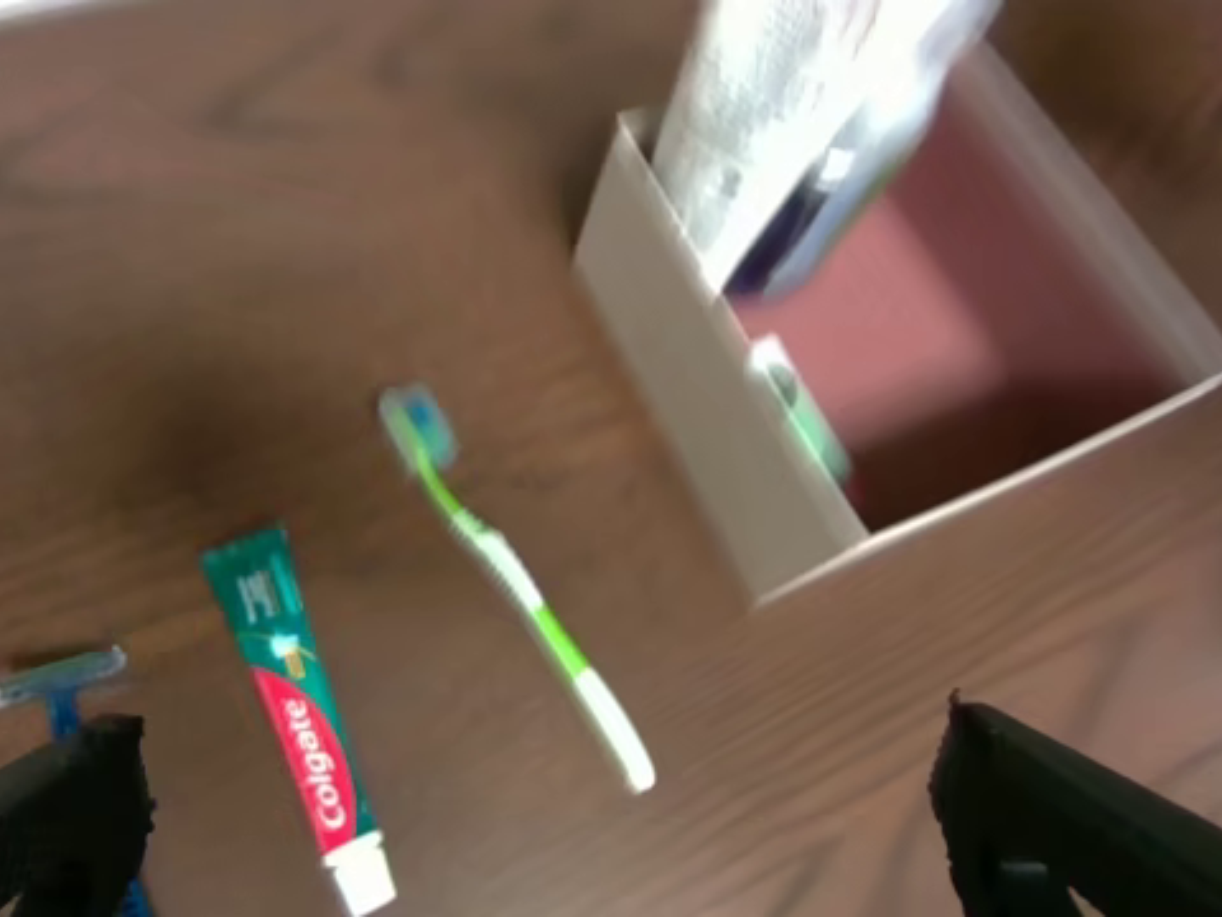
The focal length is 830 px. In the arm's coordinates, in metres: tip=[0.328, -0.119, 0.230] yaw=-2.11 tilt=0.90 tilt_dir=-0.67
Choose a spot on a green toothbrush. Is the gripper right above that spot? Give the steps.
Green toothbrush: pixel (525, 604)
Where the gripper would land: (413, 817)
Offset right in the image ≈ 0.041 m
Offset up in the image ≈ 0.082 m
Image right, in the arm's axes = (cos(yaw), sin(yaw)) = (cos(-2.11), sin(-2.11)) = (-0.513, -0.858)
Image up, in the arm's axes = (-sin(yaw), cos(yaw)) = (0.858, -0.513)
Move = offset right × image right + offset up × image up = 0.041 × (-0.513, -0.858) + 0.082 × (0.858, -0.513) = (0.049, -0.077) m
Target = tip + move = (0.328, -0.119) + (0.049, -0.077) = (0.377, -0.196) m
Length of the move = √(0.049² + (-0.077)²) = 0.091 m
Lined up (within 0.02 m)? 0.091 ≥ 0.02, so no
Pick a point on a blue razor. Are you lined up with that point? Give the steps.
Blue razor: pixel (59, 686)
Where the gripper would land: (413, 817)
Offset right in the image ≈ -0.134 m
Offset up in the image ≈ 0.042 m
Image right, in the arm's axes = (cos(yaw), sin(yaw)) = (cos(-2.11), sin(-2.11)) = (-0.513, -0.858)
Image up, in the arm's axes = (-sin(yaw), cos(yaw)) = (0.858, -0.513)
Move = offset right × image right + offset up × image up = -0.134 × (-0.513, -0.858) + 0.042 × (0.858, -0.513) = (0.105, 0.093) m
Target = tip + move = (0.328, -0.119) + (0.105, 0.093) = (0.433, -0.026) m
Length of the move = √(0.105² + 0.093²) = 0.140 m
Lined up (within 0.02 m)? 0.140 ≥ 0.02, so no
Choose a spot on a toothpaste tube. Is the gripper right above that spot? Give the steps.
Toothpaste tube: pixel (291, 727)
Where the gripper would land: (413, 817)
Offset right in the image ≈ -0.047 m
Offset up in the image ≈ 0.029 m
Image right, in the arm's axes = (cos(yaw), sin(yaw)) = (cos(-2.11), sin(-2.11)) = (-0.513, -0.858)
Image up, in the arm's axes = (-sin(yaw), cos(yaw)) = (0.858, -0.513)
Move = offset right × image right + offset up × image up = -0.047 × (-0.513, -0.858) + 0.029 × (0.858, -0.513) = (0.049, 0.025) m
Target = tip + move = (0.328, -0.119) + (0.049, 0.025) = (0.377, -0.094) m
Length of the move = √(0.049² + 0.025²) = 0.055 m
Lined up (within 0.02 m)? 0.055 ≥ 0.02, so no
